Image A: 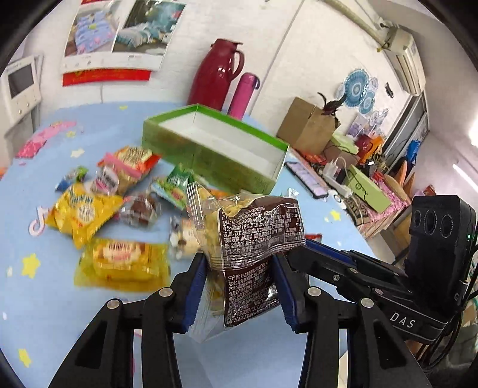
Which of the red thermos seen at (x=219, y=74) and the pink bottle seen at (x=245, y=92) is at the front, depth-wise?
Between the red thermos seen at (x=219, y=74) and the pink bottle seen at (x=245, y=92), the one that comes first in depth is the red thermos.
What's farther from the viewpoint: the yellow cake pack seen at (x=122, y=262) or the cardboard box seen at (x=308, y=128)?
Of the yellow cake pack seen at (x=122, y=262) and the cardboard box seen at (x=308, y=128), the camera is farther from the cardboard box.
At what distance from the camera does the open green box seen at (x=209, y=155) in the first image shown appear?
The distance between the lens and the open green box seen at (x=209, y=155) in the first image shown is 11.6 inches.
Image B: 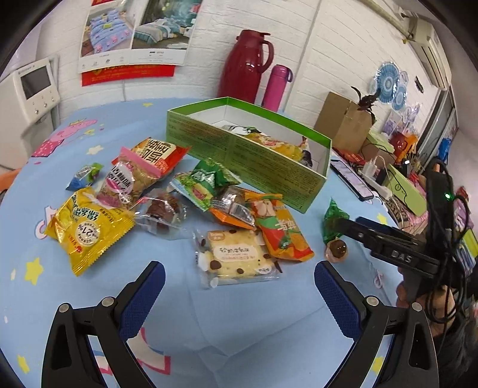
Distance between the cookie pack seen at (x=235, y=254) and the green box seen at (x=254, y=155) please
The straight-line distance between the cookie pack seen at (x=235, y=254) and the green box seen at (x=254, y=155) is 5.5 inches.
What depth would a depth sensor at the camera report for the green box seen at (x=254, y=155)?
From the viewpoint of this photo, the green box seen at (x=254, y=155) is 9.7 inches away.
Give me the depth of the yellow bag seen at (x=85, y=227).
From the lens, the yellow bag seen at (x=85, y=227) is about 4.9 inches away.
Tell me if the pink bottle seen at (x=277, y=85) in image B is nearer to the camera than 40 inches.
Yes.
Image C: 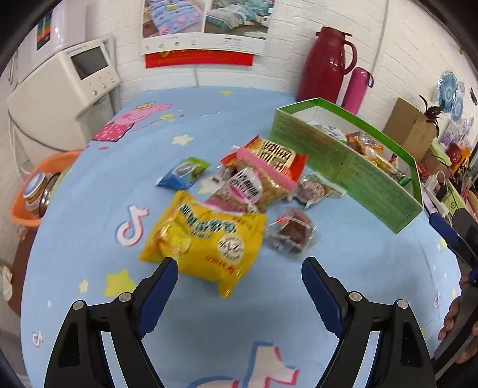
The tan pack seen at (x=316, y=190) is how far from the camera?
The tan pack seen at (x=316, y=190) lies at roughly 8.4 inches from the camera.
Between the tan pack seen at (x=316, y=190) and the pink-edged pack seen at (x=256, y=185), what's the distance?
A string stretched from the tan pack seen at (x=316, y=190) to the pink-edged pack seen at (x=256, y=185) would measure 3.1 inches.
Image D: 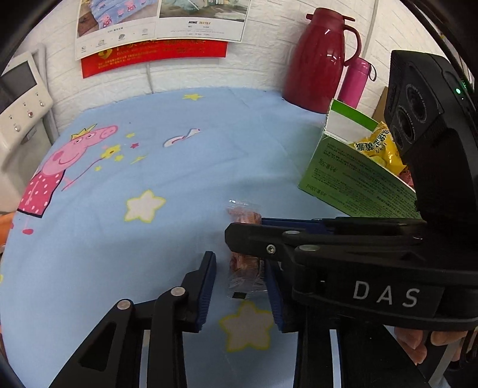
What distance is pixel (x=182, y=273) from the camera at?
Along the camera's viewing axis, pixel (x=182, y=273) is 4.8 inches out.
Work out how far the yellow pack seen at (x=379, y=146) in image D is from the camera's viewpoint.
The yellow pack seen at (x=379, y=146) in image D lies at roughly 6.4 inches from the camera.
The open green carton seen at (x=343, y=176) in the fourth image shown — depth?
Measured from the camera, the open green carton seen at (x=343, y=176) in the fourth image shown is 6.0 inches away.
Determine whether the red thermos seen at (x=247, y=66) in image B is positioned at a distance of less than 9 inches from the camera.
No.
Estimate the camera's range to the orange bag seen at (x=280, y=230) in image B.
Along the camera's viewing axis, the orange bag seen at (x=280, y=230) in image B is 7.7 inches out.
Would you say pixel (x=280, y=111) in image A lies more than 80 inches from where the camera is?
No.
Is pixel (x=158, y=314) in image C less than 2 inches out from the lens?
No.
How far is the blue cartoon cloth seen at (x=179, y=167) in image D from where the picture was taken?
Measured from the camera, the blue cartoon cloth seen at (x=179, y=167) in image D is 7.4 inches away.
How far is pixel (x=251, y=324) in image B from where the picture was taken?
The camera is separated from pixel (x=251, y=324) in image B by 5.8 inches.
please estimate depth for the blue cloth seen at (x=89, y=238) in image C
The estimated depth of the blue cloth seen at (x=89, y=238) in image C from the camera is 6.8 inches.
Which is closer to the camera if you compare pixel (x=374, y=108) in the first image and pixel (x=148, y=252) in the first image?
From the camera's viewpoint, the closer of pixel (x=374, y=108) in the first image and pixel (x=148, y=252) in the first image is pixel (x=148, y=252) in the first image.
